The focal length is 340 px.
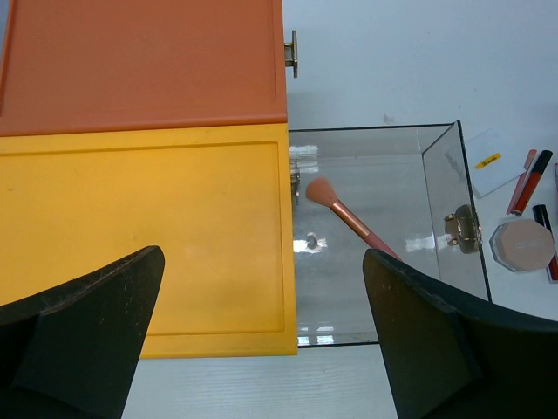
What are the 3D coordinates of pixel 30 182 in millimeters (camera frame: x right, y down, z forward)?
(-183, -24, 251)

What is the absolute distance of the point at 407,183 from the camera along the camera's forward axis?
1.565 feet

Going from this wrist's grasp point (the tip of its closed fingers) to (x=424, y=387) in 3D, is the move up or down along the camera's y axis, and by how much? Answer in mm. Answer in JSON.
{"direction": "down", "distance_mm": 29}

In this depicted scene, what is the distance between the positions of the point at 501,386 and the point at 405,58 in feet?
1.829

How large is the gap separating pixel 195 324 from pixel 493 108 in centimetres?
51.6

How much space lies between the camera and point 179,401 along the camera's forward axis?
428 millimetres

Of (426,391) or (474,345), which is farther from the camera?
(426,391)

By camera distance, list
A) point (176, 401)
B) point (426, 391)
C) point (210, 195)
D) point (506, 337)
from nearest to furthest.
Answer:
point (506, 337)
point (426, 391)
point (210, 195)
point (176, 401)

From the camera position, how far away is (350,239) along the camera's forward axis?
463 mm

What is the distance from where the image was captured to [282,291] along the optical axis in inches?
8.90

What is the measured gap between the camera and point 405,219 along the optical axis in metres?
0.466

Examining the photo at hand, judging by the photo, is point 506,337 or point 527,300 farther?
point 527,300

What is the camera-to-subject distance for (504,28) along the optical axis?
1.722ft

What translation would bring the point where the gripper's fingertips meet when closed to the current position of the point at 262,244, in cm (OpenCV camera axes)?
(-0.3, 0.4, 8.5)

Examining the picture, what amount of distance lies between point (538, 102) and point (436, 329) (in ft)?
1.878

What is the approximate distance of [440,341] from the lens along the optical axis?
8.1 cm

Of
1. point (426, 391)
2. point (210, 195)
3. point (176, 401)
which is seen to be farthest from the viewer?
point (176, 401)

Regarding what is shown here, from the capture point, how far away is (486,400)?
0.067m

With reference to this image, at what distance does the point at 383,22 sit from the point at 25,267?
22.56 inches

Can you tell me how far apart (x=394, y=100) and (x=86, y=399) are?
1.714 feet

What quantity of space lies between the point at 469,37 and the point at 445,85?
0.094 metres

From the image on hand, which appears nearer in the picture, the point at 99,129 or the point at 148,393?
the point at 99,129

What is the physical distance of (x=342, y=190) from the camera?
1.575 ft

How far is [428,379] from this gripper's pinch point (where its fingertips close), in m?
0.081

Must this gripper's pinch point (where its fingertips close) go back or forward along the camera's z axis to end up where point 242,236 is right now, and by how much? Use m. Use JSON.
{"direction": "forward", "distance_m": 0.087}

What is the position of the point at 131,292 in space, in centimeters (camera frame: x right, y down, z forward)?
(-5.0, 2.7, 11.8)

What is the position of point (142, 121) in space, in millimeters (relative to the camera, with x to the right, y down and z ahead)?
(-101, -71, 258)
